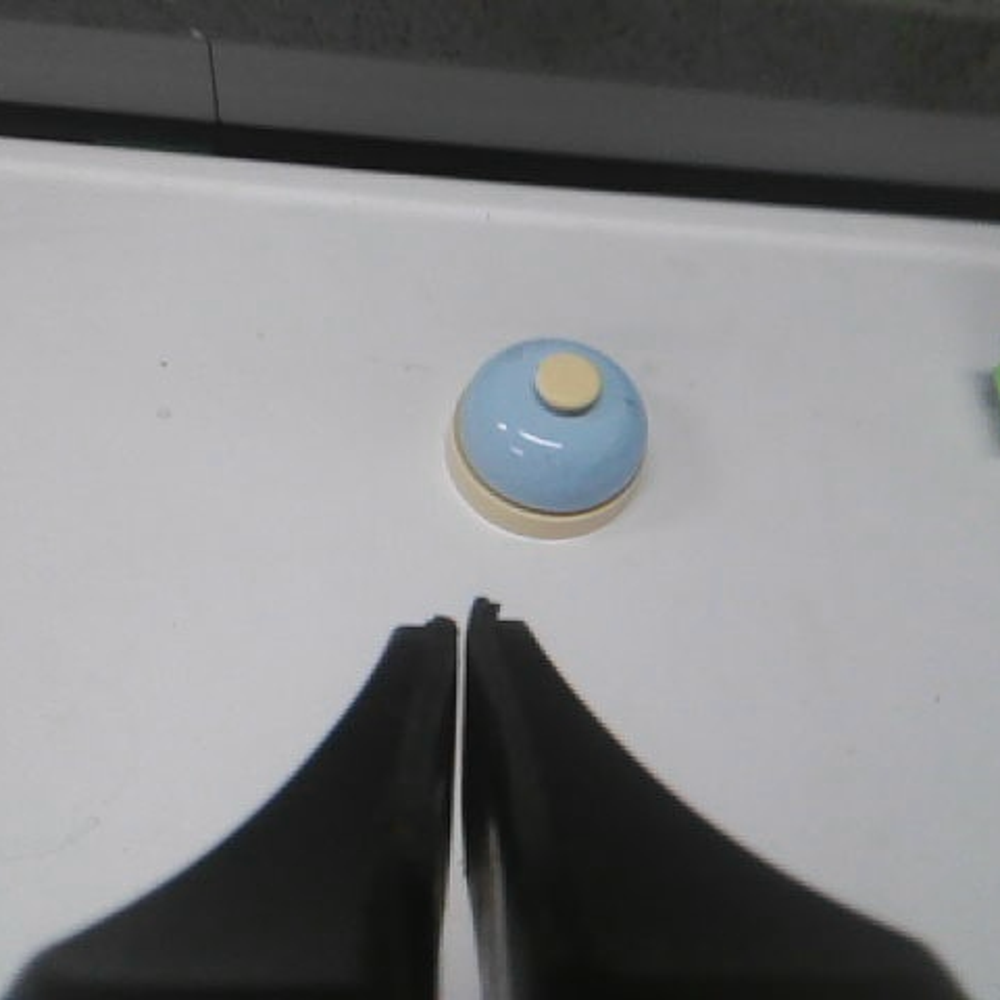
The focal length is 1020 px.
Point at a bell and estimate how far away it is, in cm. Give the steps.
Position in the image: (551, 436)
Opposite edges: (550, 338), (550, 536)
Span in the image = 536 - 338 = 198 px
True span ≈ 6.1 cm
Distance = focal length * true span / span in the image = 1020 * 6.1 / 198 = 31.4 cm
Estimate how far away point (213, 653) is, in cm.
29.3
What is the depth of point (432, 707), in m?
0.099
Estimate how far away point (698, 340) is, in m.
0.367
